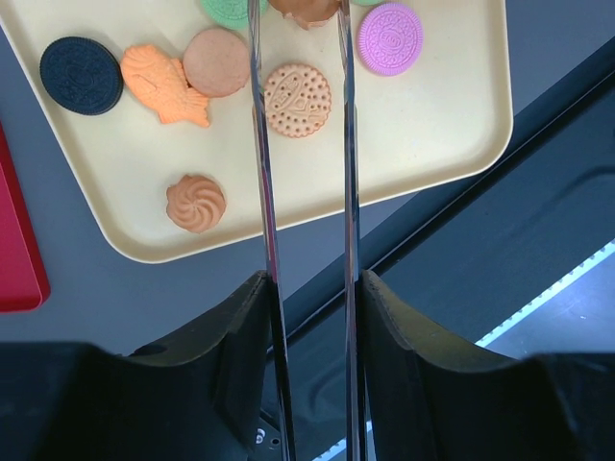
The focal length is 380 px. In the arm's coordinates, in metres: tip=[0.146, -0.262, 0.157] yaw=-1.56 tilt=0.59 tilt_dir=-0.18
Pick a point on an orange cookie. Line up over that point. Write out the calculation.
Orange cookie: at (298, 91)
Where the gripper would land: (293, 202)
Error right in the picture ≈ 0.004 m
Error up in the picture ≈ 0.078 m
Picture right, in the arm's axes = (cos(yaw), sin(yaw)) = (cos(-1.56), sin(-1.56)) = (0.011, -1.000)
Picture up, in the arm's axes = (-sin(yaw), cos(yaw)) = (1.000, 0.011)
Move = error right × picture right + error up × picture up = 0.004 × (0.011, -1.000) + 0.078 × (1.000, 0.011) = (0.078, -0.003) m
New position = tip + move = (0.146, -0.262) + (0.078, -0.003) = (0.224, -0.265) m
Distance to move = √(0.078² + (-0.003)²) = 0.078 m
Lined up before moving (within 0.02 m)? 0.078 ≥ 0.02, so no
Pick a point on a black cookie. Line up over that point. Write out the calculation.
Black cookie: at (80, 71)
Where the gripper would land: (293, 202)
Error right in the picture ≈ -0.132 m
Error up in the picture ≈ 0.090 m
Picture right, in the arm's axes = (cos(yaw), sin(yaw)) = (cos(-1.56), sin(-1.56)) = (0.011, -1.000)
Picture up, in the arm's axes = (-sin(yaw), cos(yaw)) = (1.000, 0.011)
Move = error right × picture right + error up × picture up = -0.132 × (0.011, -1.000) + 0.090 × (1.000, 0.011) = (0.089, 0.133) m
New position = tip + move = (0.146, -0.262) + (0.089, 0.133) = (0.235, -0.129) m
Distance to move = √(0.089² + 0.133²) = 0.160 m
Lined up before moving (within 0.02 m)? 0.160 ≥ 0.02, so no
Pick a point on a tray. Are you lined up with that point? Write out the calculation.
Tray: at (436, 120)
Where the gripper would land: (293, 202)
Error right in the picture ≈ 0.107 m
Error up in the picture ≈ 0.059 m
Picture right, in the arm's axes = (cos(yaw), sin(yaw)) = (cos(-1.56), sin(-1.56)) = (0.011, -1.000)
Picture up, in the arm's axes = (-sin(yaw), cos(yaw)) = (1.000, 0.011)
Move = error right × picture right + error up × picture up = 0.107 × (0.011, -1.000) + 0.059 × (1.000, 0.011) = (0.060, -0.106) m
New position = tip + move = (0.146, -0.262) + (0.060, -0.106) = (0.206, -0.368) m
Distance to move = √(0.060² + (-0.106)²) = 0.122 m
Lined up (within 0.02 m)? 0.122 ≥ 0.02, so no
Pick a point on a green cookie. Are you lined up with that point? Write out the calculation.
Green cookie: at (229, 13)
Where the gripper would land: (293, 202)
Error right in the picture ≈ -0.039 m
Error up in the picture ≈ 0.123 m
Picture right, in the arm's axes = (cos(yaw), sin(yaw)) = (cos(-1.56), sin(-1.56)) = (0.011, -1.000)
Picture up, in the arm's axes = (-sin(yaw), cos(yaw)) = (1.000, 0.011)
Move = error right × picture right + error up × picture up = -0.039 × (0.011, -1.000) + 0.123 × (1.000, 0.011) = (0.123, 0.040) m
New position = tip + move = (0.146, -0.262) + (0.123, 0.040) = (0.269, -0.222) m
Distance to move = √(0.123² + 0.040²) = 0.129 m
Lined up (within 0.02 m)? 0.129 ≥ 0.02, so no
